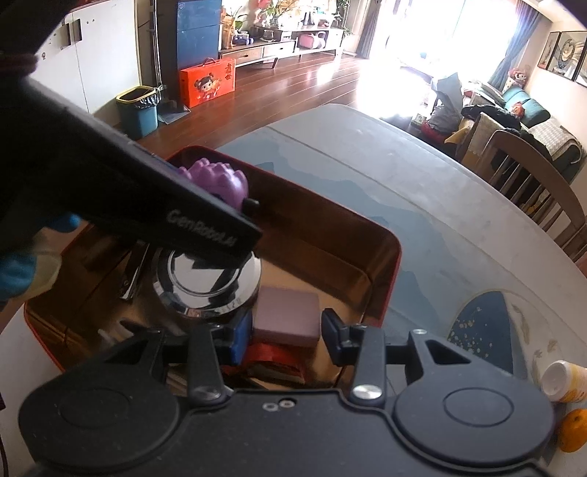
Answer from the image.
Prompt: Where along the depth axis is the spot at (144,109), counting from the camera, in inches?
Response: 52.3 inches

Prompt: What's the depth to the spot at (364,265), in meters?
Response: 0.211 meters

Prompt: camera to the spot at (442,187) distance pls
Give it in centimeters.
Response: 32.9 centimeters

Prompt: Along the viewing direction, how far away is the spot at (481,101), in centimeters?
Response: 159.8 centimeters

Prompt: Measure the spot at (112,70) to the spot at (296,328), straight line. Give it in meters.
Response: 1.823 meters

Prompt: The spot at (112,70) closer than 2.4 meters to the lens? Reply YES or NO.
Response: YES

